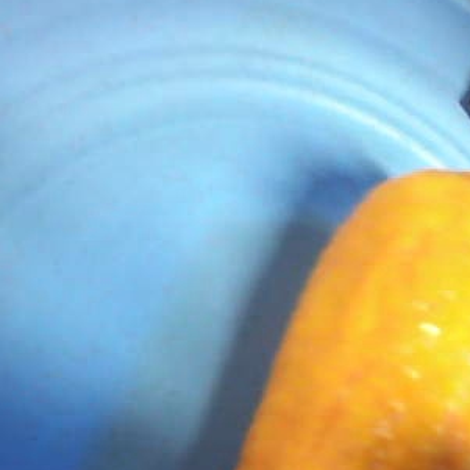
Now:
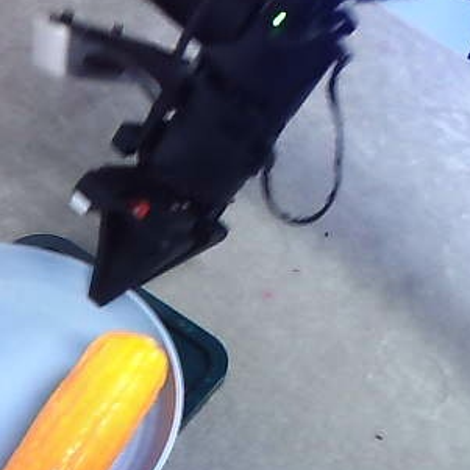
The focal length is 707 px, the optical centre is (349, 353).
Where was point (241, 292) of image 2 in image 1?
out of view
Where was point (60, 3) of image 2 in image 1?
out of view
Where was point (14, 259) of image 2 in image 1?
out of view
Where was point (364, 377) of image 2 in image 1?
out of view
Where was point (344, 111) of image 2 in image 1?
out of view
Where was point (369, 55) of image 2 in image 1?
out of view
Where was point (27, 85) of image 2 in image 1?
out of view
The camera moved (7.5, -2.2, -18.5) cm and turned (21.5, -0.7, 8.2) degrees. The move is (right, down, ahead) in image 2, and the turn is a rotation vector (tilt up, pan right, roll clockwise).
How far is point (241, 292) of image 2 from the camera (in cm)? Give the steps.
In image 1: out of view, so can't triangulate
Estimated depth: about 52.1 cm
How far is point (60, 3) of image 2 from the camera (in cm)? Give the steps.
In image 1: out of view, so can't triangulate
Estimated depth: about 65.1 cm
